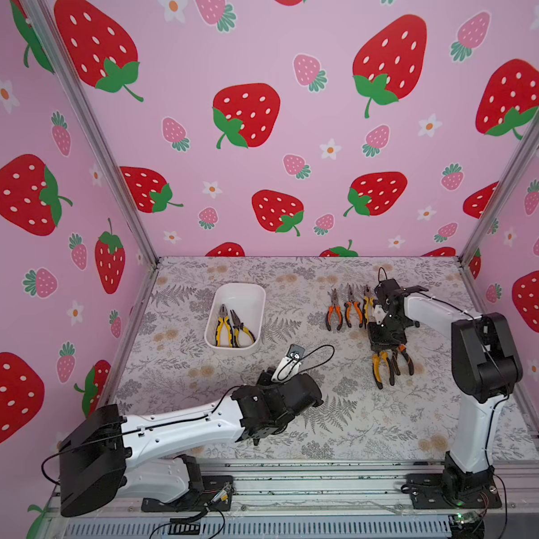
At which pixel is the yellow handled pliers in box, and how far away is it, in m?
(368, 299), 1.096 m
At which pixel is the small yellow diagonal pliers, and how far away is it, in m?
(239, 326), 1.034 m
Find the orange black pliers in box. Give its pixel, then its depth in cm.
(347, 305), 108.8 cm
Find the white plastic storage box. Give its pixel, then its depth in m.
(248, 299), 1.096 m
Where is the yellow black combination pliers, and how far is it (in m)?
(223, 317), 1.050 m
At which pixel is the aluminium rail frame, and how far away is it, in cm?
(273, 497), 75.7 cm
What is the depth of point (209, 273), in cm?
119.0
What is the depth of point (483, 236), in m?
1.148
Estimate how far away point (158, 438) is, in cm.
45.5
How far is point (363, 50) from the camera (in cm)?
77.5
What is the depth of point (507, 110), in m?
0.868
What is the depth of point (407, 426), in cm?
85.5
